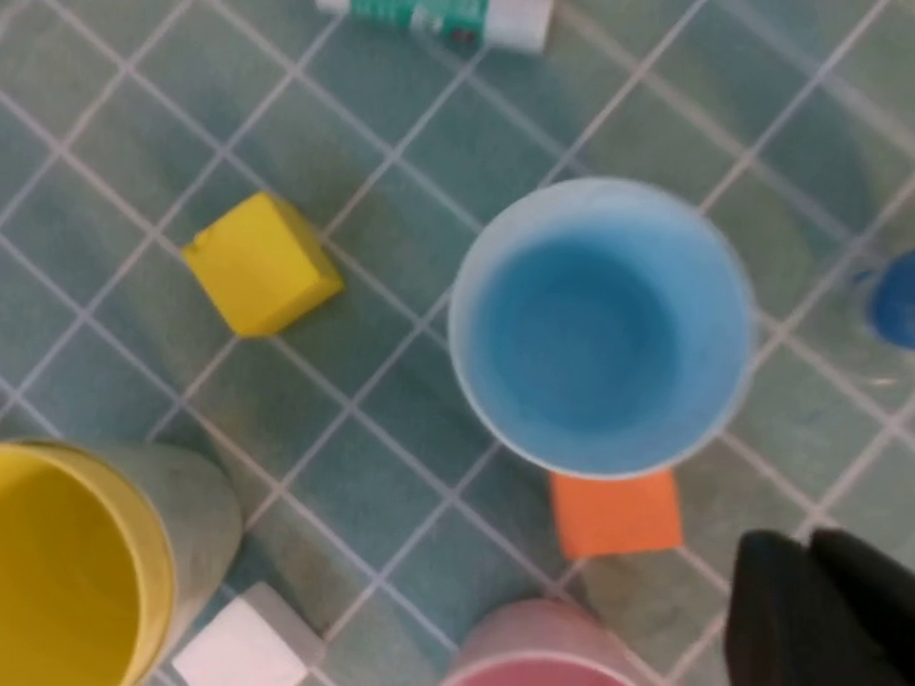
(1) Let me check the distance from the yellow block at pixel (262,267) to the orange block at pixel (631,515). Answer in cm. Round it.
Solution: roughly 14 centimetres
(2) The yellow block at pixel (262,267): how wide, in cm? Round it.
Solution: roughly 4 centimetres
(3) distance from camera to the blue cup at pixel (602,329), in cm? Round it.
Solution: roughly 30 centimetres
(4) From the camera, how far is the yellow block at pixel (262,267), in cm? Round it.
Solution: roughly 27 centimetres
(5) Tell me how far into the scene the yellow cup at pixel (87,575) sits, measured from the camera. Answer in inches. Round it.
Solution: roughly 11 inches
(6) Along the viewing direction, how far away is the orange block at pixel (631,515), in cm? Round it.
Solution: roughly 26 centimetres
